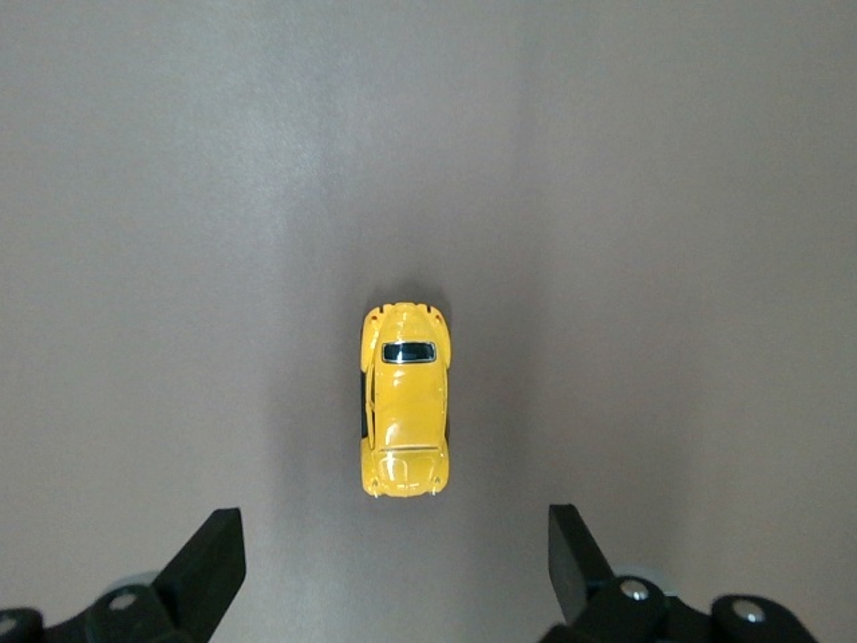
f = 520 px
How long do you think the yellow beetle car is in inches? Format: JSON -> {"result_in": 4.1}
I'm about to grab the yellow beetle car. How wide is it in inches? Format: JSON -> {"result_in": 1.7}
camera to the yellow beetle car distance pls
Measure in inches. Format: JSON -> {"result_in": 10.2}
